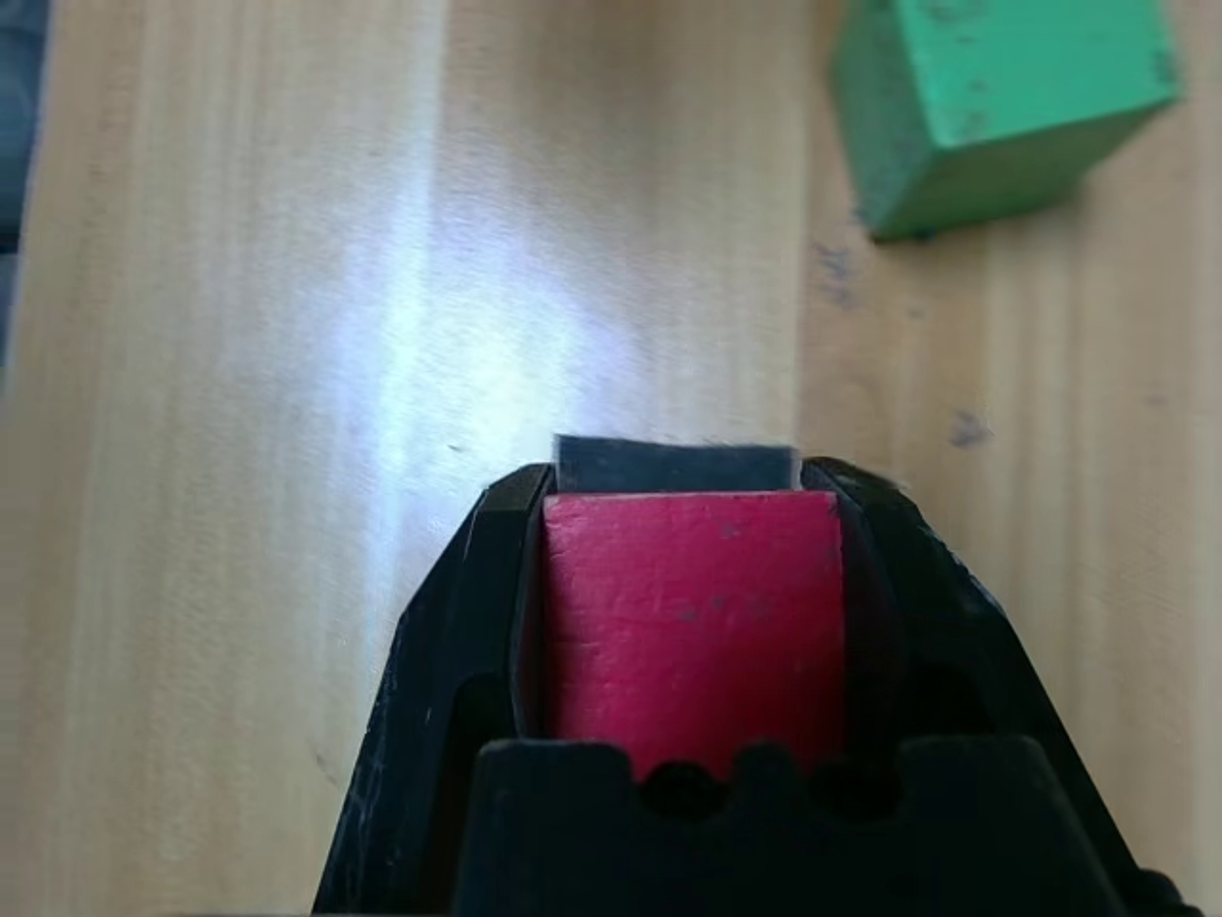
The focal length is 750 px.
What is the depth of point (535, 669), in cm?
9.1
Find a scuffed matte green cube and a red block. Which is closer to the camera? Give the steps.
Scuffed matte green cube: at (978, 106), depth: about 11.8 cm
Red block: at (694, 616), depth: about 9.7 cm
Depths: 9.7 < 11.8
Closer: red block
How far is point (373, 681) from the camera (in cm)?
15.2
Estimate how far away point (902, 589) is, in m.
0.09
